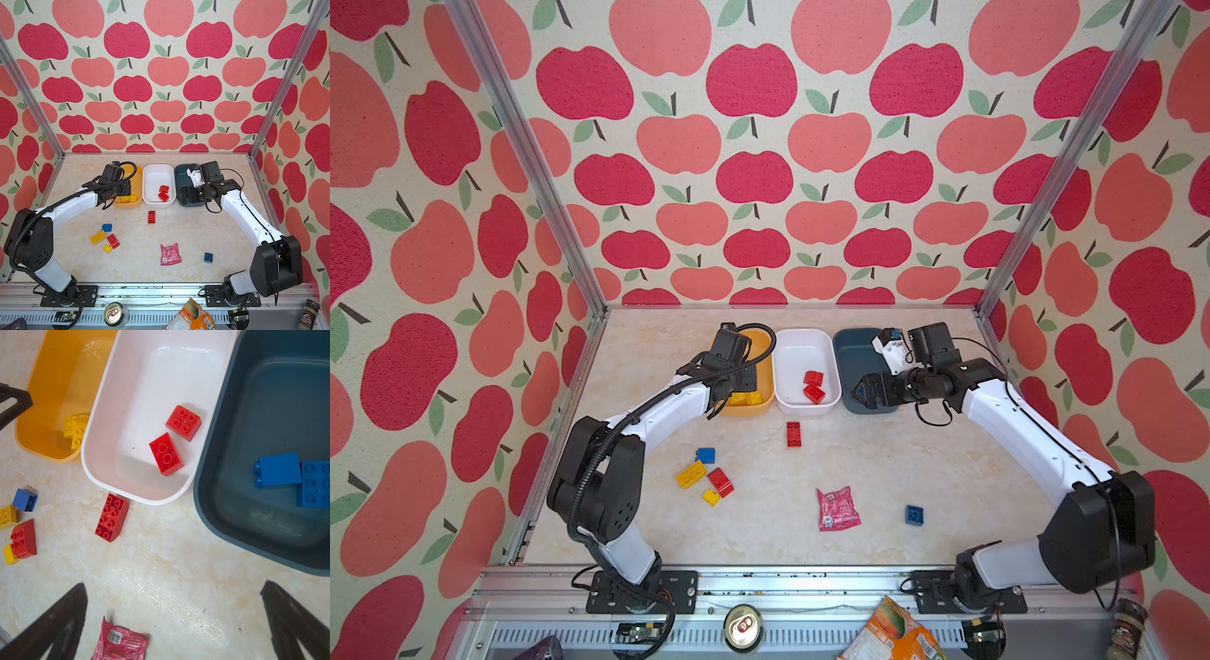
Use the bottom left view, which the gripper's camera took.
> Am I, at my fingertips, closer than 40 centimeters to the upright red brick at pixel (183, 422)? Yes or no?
yes
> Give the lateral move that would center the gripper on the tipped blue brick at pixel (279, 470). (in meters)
0.117 meters right
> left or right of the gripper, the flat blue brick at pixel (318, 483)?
right
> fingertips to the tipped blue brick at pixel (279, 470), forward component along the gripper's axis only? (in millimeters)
about 126 millimeters
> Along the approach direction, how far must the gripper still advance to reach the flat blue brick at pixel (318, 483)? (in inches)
about 4.6 inches
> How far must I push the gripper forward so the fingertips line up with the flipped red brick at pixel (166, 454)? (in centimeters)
about 19.0 centimeters
